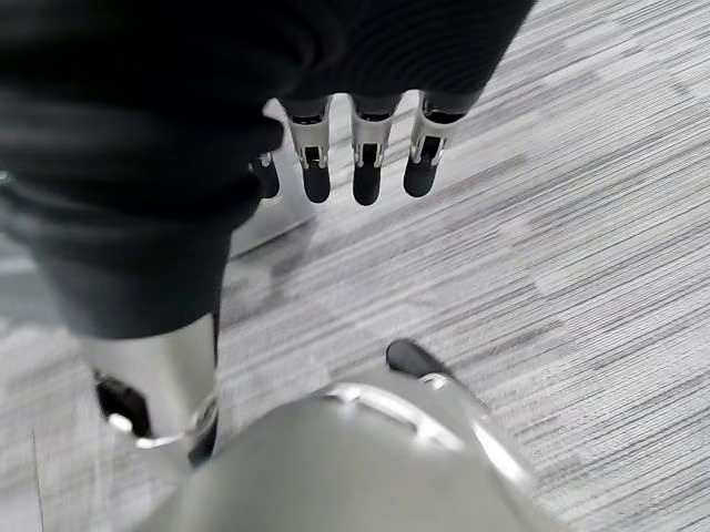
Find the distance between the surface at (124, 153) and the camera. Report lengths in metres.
0.045 metres.
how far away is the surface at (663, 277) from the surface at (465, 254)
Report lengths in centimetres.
28.2 centimetres.
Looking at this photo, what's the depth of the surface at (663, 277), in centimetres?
51.0 centimetres.
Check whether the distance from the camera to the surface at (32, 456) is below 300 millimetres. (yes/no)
No.
